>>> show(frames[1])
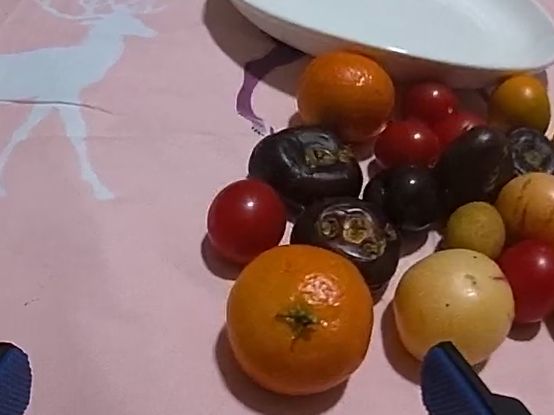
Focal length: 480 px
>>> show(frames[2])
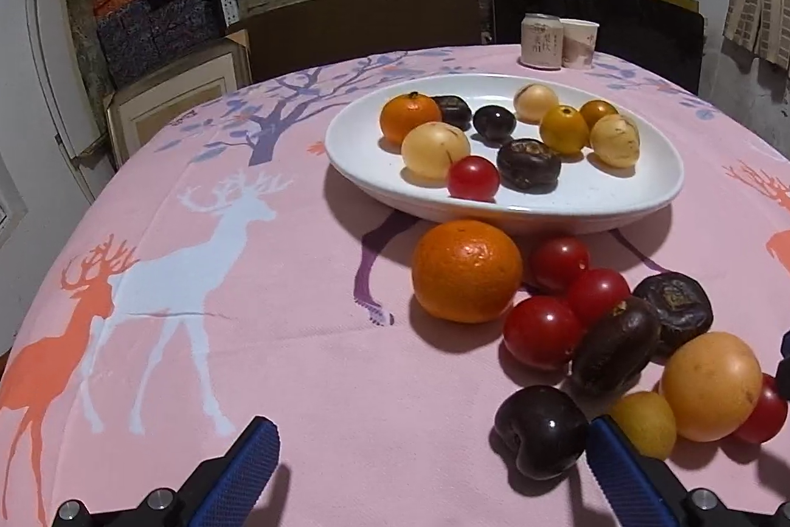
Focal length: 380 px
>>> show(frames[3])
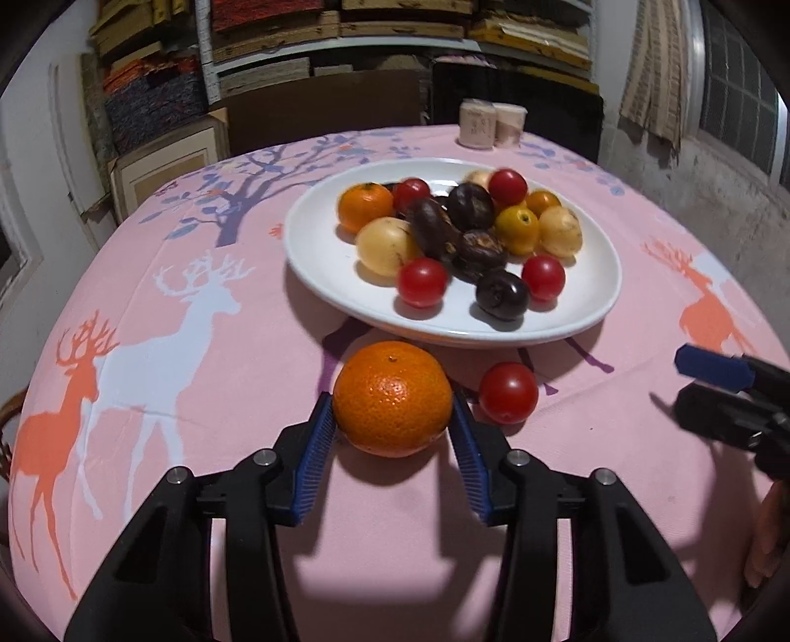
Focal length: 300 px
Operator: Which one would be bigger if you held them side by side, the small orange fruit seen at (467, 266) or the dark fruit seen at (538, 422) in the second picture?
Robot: the small orange fruit
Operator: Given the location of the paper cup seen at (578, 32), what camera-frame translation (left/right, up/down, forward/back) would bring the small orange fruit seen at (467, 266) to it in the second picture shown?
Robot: right: 21.8 centimetres / up: 42.2 centimetres / forward: 28.0 centimetres
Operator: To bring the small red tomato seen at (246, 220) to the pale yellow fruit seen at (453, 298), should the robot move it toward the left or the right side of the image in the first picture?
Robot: right
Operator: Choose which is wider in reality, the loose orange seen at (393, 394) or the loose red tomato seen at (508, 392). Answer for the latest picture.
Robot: the loose orange
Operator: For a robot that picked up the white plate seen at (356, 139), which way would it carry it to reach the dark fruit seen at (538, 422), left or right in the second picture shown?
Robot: right
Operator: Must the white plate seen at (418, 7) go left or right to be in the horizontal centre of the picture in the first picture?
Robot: left
